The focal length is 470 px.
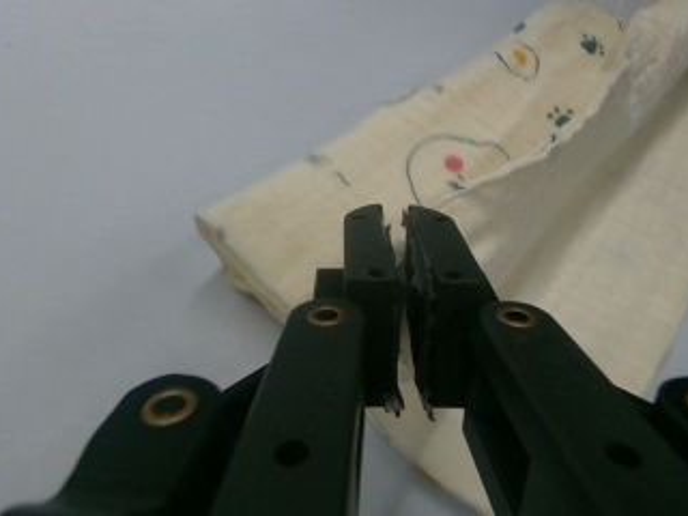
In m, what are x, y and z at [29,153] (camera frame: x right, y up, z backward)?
(-0.135, 0.045, -0.205)

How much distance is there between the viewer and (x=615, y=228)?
0.197m

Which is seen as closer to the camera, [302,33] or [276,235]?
[276,235]

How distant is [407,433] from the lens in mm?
139

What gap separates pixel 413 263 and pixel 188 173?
0.444ft

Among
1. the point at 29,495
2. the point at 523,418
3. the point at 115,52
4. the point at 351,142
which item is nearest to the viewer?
the point at 523,418

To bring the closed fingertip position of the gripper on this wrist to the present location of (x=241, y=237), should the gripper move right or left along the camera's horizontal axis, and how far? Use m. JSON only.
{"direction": "left", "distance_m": 0.047}

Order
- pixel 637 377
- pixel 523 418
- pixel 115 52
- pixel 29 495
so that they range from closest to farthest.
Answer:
1. pixel 523 418
2. pixel 29 495
3. pixel 637 377
4. pixel 115 52

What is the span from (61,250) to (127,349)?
0.052 metres

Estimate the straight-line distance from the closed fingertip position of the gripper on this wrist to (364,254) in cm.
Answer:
1.9

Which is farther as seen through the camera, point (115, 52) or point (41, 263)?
point (115, 52)

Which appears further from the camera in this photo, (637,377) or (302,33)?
(302,33)

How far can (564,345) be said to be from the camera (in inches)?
2.70

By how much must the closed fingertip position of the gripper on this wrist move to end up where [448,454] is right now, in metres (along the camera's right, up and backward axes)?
(0.016, -0.056, -0.026)

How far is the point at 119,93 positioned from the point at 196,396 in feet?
0.714

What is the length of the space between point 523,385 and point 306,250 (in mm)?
108

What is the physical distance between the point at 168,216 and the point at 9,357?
0.232ft

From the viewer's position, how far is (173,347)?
0.154 m

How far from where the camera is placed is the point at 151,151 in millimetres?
210

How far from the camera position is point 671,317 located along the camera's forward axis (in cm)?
17.1

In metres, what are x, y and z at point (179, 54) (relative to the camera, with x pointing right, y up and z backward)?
(-0.089, 0.111, -0.257)

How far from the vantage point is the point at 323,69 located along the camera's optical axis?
256 mm

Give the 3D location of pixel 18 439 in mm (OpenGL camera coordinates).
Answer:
(-92, -51, -135)

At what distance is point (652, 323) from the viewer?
0.554 feet

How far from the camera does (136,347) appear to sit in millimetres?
154

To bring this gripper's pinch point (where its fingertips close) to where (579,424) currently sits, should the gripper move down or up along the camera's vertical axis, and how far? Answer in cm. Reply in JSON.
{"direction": "down", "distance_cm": 1.8}

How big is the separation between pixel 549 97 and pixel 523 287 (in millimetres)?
126
